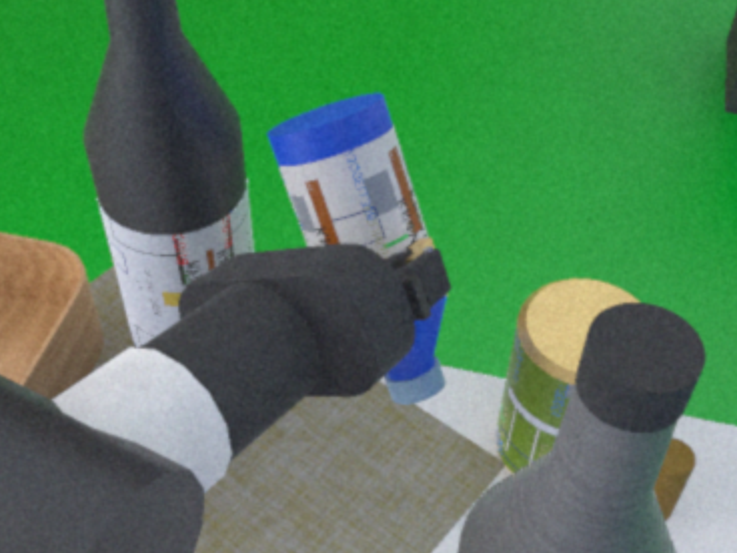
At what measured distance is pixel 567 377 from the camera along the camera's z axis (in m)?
0.48

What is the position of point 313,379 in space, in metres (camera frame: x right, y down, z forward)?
(-0.023, 0.044, 0.419)

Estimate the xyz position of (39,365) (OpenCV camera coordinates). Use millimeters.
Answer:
(-182, 50, 547)

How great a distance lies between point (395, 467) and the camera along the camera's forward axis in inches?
22.51

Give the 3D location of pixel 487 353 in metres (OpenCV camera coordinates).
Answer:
(0.200, 0.130, 1.644)

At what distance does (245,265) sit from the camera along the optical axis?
1.465 feet

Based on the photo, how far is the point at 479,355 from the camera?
1.64m

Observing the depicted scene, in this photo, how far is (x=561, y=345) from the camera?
1.624ft

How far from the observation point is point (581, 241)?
183.5 cm

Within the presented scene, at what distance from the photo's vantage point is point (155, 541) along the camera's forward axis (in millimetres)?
329

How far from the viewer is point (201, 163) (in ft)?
1.53

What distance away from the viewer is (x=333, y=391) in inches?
16.82
